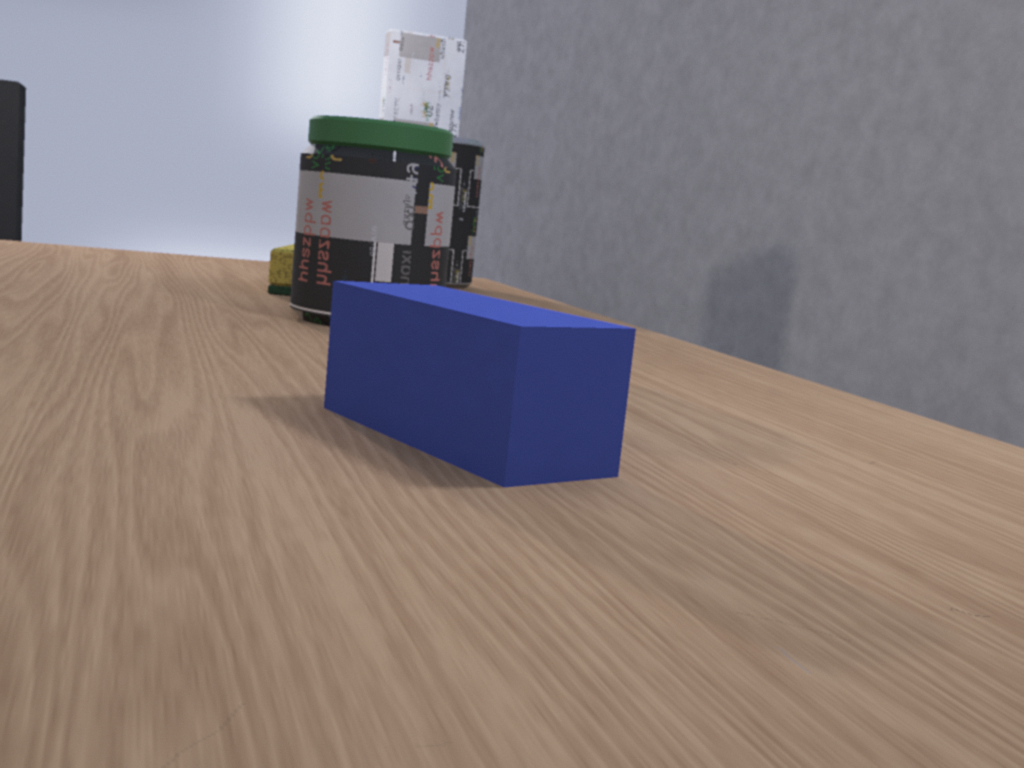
Comparing the jar at (370, 208) with the surface at (342, 393), the nearer to the camera is the surface at (342, 393).
The surface at (711, 339) has a depth from the camera of 384.6cm.
The Euclidean distance from the block at (481, 380) to the jar at (370, 208) measures 28.6cm.
From the viewpoint, the surface at (352, 374) is farther than the block at (481, 380) by approximately 5.5cm.
The direct distance between the surface at (474, 287) and the surface at (711, 339) works out to 300.0cm.
